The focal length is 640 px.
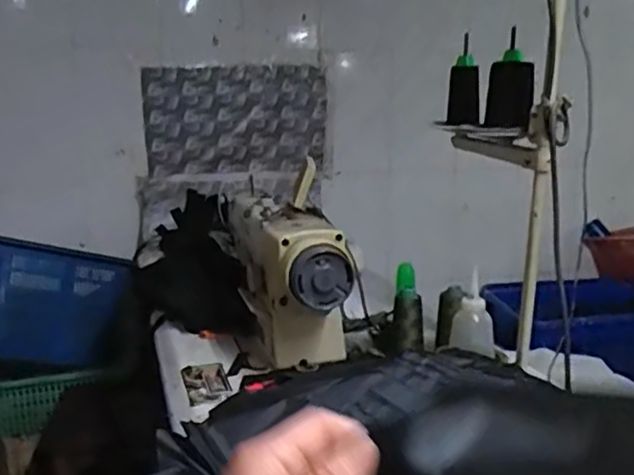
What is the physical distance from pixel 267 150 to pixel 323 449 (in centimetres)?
162.8

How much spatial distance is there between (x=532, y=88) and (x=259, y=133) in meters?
1.092

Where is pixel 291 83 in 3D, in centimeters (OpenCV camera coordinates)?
(-7.5, -44.5, 185.0)

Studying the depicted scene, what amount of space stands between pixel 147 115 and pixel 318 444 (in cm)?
162.5

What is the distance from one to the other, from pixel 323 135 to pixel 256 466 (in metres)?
1.686

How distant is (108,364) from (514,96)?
112.3cm

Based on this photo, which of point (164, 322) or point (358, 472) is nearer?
point (358, 472)

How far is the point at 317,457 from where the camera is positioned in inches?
11.96

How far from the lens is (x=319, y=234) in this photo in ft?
2.886

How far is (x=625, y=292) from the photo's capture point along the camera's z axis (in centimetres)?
235.5

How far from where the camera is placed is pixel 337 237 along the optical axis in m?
0.886

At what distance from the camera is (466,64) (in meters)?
0.991

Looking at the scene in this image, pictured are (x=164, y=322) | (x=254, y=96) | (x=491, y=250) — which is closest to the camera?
(x=164, y=322)

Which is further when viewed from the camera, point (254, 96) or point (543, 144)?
point (254, 96)

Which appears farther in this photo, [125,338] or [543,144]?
[125,338]

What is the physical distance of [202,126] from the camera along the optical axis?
1.801m

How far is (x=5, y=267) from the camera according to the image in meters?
1.381

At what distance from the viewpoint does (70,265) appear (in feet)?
4.813

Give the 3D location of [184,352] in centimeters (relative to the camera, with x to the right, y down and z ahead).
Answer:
(-21.3, 18.5, 102.0)

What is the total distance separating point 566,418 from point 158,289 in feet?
4.071

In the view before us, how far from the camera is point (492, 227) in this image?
2183mm

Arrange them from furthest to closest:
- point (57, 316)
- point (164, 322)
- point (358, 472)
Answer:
point (57, 316), point (164, 322), point (358, 472)

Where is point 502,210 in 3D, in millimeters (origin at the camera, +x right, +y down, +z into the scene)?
(607, -88, 2157)
